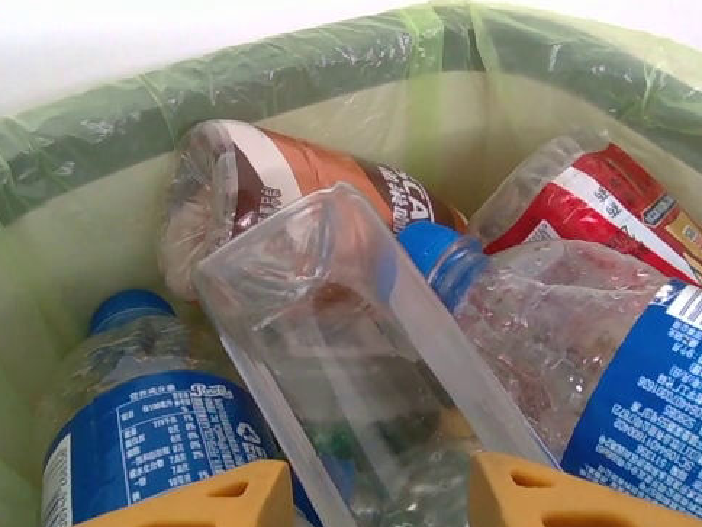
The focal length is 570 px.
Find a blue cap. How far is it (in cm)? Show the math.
Pixel: (131, 305)
Endpoints: (92, 316), (164, 299)
Span in pixels = √((164 − 92)² + (316 − 299)²) = 74 px
True span ≈ 2.4 cm
Depth = focal length × true span / span in pixels = 570 × 2.4 / 74 = 18.5 cm
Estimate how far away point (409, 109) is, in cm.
20.5
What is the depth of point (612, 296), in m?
0.125
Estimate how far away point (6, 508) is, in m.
0.152
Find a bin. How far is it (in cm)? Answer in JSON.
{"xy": [36, 211], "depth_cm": 15.9}
